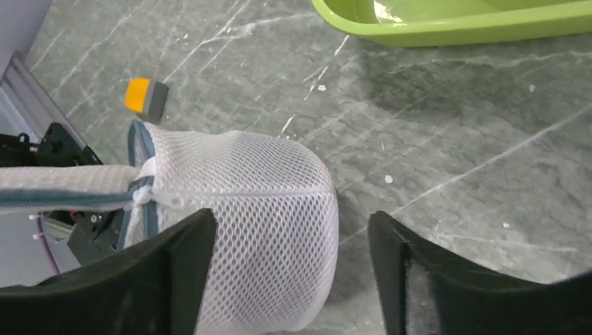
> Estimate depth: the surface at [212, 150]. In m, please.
0.207 meters.
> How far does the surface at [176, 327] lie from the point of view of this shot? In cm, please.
10.1 centimeters.
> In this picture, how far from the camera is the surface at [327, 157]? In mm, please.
335 millimeters.
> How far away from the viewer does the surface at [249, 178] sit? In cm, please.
20.5 centimeters.
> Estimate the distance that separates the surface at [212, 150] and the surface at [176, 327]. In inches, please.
4.8 inches.
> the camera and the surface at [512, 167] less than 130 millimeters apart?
No.
